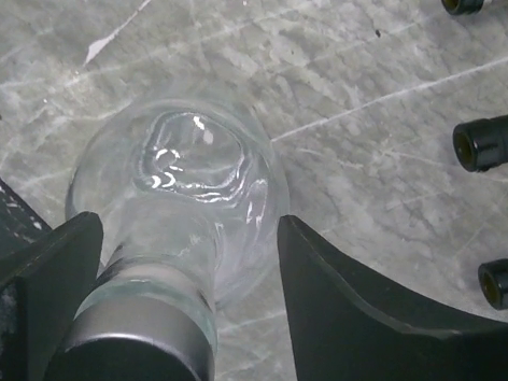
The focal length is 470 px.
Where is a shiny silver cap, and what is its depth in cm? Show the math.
Position in the image: (130, 368)
Edges: (53, 358), (212, 358)
Size in the image = 212 − 53 = 159 px
Actual size ≈ 3.2 cm
Depth = focal length × actual size / size in the image = 470 × 3.2 / 159 = 9.5 cm
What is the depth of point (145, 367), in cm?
8.9
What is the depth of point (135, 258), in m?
0.129
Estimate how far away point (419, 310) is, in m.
0.072
